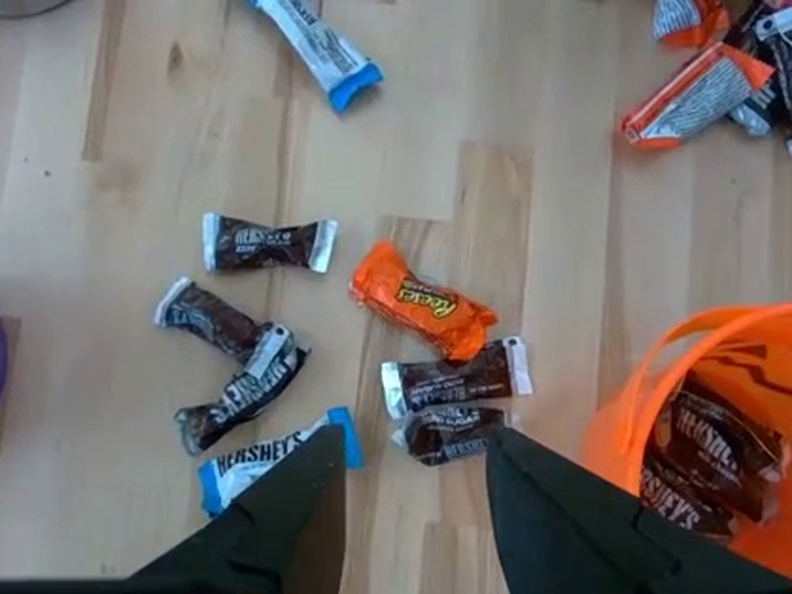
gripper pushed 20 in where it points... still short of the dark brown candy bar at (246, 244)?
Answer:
No.
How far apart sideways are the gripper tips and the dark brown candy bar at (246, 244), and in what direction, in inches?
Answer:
2.9 in to the left.
